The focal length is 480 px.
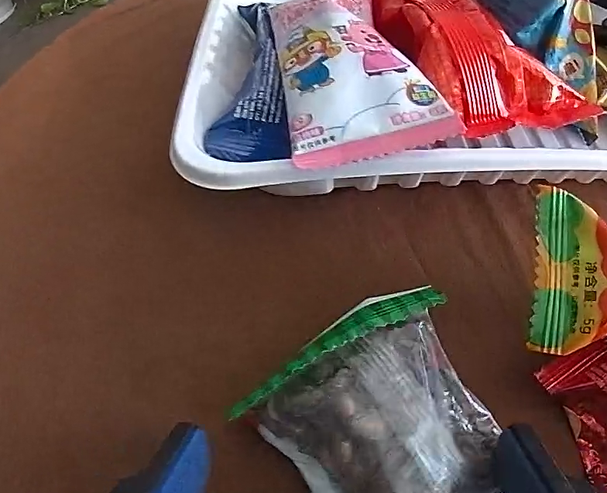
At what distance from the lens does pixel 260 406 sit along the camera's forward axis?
133 millimetres

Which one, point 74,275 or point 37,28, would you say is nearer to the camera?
point 74,275

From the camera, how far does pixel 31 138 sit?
23.5 centimetres

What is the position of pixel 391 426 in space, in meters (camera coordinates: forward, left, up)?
(0.110, -0.021, -0.044)

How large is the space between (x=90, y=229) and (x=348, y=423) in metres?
0.134

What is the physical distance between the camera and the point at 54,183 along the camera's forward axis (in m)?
0.208

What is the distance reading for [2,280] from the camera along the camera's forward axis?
0.583 feet

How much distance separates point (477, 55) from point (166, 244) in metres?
0.132

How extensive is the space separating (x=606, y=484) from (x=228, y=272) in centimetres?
14.1

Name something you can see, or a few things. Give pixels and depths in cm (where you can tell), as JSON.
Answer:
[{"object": "counter", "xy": [57, 276], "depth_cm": 17.5}, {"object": "green-edged seed packet", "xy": [382, 454], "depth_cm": 10.8}, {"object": "white tray", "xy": [522, 176]}]

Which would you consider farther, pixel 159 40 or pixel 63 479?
pixel 159 40

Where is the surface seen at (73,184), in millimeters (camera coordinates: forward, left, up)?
(205, 107, 31)

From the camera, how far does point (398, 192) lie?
0.588 ft

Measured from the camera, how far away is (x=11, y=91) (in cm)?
27.5

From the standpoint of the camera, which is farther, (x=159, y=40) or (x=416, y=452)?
(x=159, y=40)

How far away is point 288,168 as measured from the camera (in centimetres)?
14.7

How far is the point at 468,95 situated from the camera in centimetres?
15.1

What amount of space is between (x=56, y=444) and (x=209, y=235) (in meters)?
0.093
